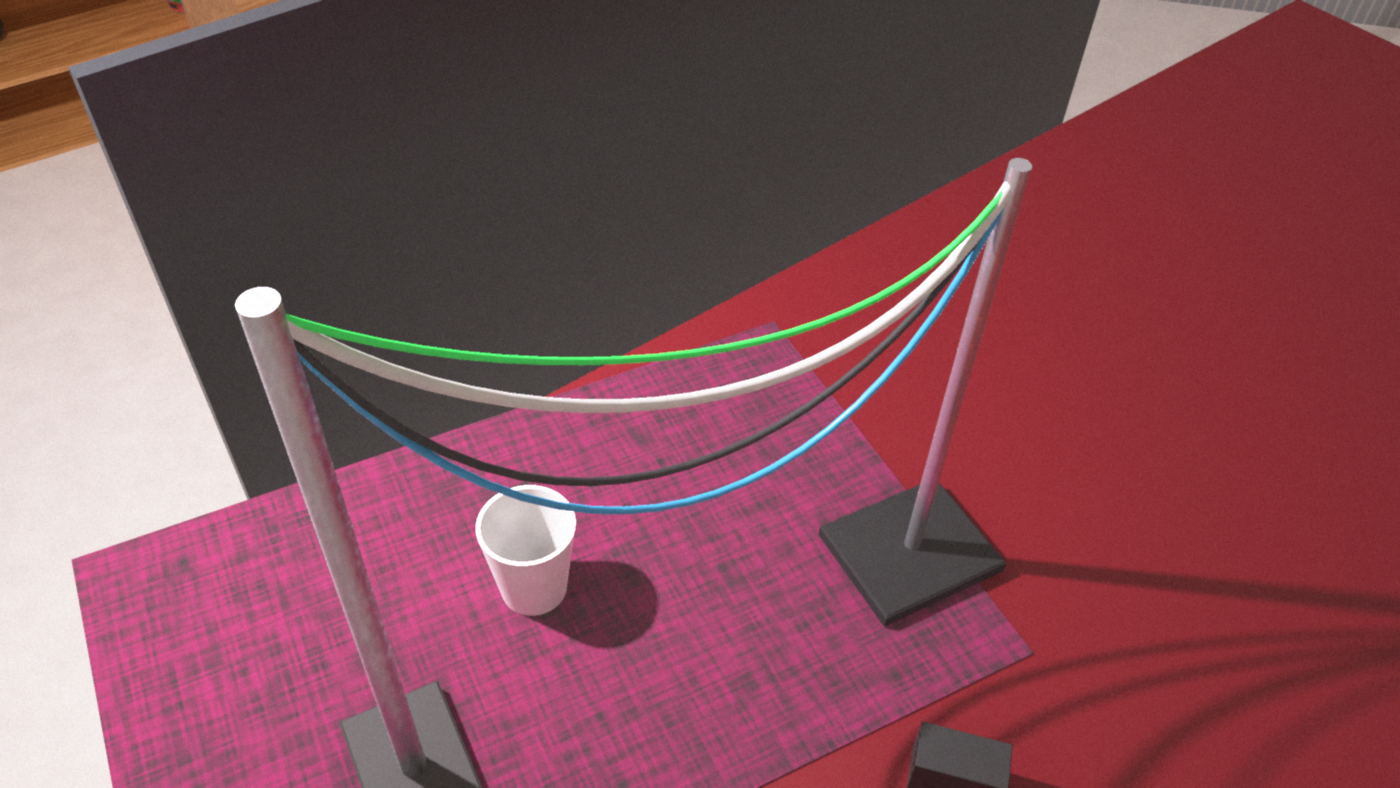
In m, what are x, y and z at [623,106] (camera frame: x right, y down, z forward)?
(-0.088, -0.331, 1.345)

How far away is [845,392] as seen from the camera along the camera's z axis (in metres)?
1.088

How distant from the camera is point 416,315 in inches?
52.56

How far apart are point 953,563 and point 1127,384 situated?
29.8 centimetres

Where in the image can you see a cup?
[527,542]

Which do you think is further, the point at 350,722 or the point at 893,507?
the point at 893,507

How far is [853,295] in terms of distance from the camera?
1179mm

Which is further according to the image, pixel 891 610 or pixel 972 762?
pixel 891 610

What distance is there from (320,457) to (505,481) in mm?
447

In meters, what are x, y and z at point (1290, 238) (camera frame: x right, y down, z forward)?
(0.638, -0.168, 1.263)

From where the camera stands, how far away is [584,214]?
4.634 feet

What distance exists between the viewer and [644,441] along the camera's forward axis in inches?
40.85

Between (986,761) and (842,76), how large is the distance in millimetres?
1027

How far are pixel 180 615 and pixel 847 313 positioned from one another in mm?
576

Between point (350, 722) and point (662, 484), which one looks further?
point (662, 484)

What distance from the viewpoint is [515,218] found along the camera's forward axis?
134.2 cm

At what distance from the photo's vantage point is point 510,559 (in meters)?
0.929

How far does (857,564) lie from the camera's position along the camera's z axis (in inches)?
36.93
